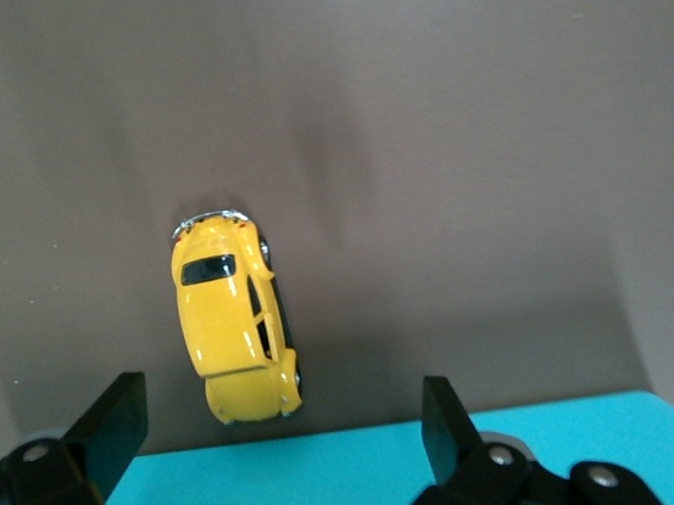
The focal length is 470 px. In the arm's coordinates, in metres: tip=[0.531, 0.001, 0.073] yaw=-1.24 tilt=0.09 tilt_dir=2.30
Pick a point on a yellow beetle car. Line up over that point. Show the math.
Yellow beetle car: at (232, 315)
Going straight down, the gripper lands at: (309, 308)
Gap right in the image ~ -0.031 m
Gap up in the image ~ 0.008 m
Image right, in the arm's axes = (cos(yaw), sin(yaw)) = (cos(-1.24), sin(-1.24)) = (0.325, -0.946)
Image up, in the arm's axes = (-sin(yaw), cos(yaw)) = (0.946, 0.325)
Move = gap right * image right + gap up * image up = -0.031 * (0.325, -0.946) + 0.008 * (0.946, 0.325) = (-0.003, 0.032) m
Target = tip + move = (0.531, 0.001) + (-0.003, 0.032) = (0.528, 0.033) m
Distance to move = sqrt((-0.003)**2 + 0.032**2) = 0.032 m
Lined up to begin with (within 0.02 m)? 0.032 >= 0.02, so no
